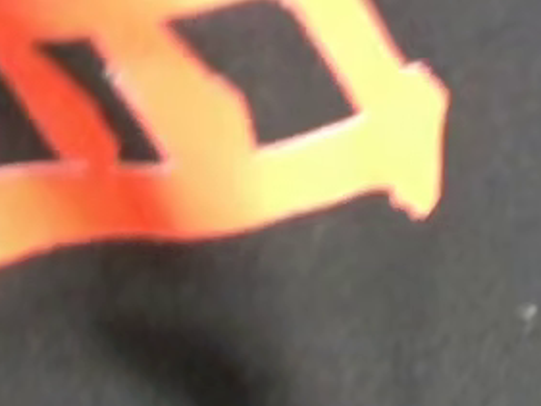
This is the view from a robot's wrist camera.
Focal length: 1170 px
* **the spot at pixel (495, 79) range from camera:** 12.8 cm
* **distance the spot at pixel (518, 135) to the spot at pixel (482, 358):** 2.7 cm
* **depth to the spot at pixel (478, 355):** 13.7 cm
* **estimated depth of the spot at pixel (499, 131):** 13.0 cm
